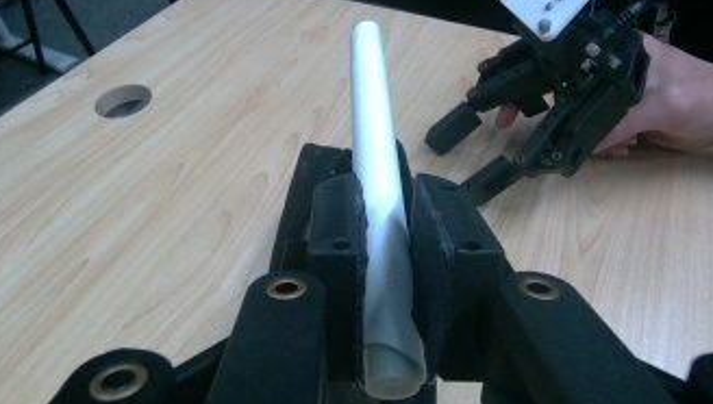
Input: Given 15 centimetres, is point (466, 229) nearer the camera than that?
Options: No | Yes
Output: Yes
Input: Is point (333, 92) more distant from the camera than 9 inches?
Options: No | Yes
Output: Yes
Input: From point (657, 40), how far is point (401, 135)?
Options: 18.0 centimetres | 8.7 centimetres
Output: 18.0 centimetres
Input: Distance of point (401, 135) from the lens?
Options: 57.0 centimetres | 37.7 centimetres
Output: 37.7 centimetres
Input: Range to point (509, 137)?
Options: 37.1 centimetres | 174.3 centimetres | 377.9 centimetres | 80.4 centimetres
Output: 37.1 centimetres
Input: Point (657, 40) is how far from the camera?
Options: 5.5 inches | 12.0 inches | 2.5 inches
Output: 12.0 inches
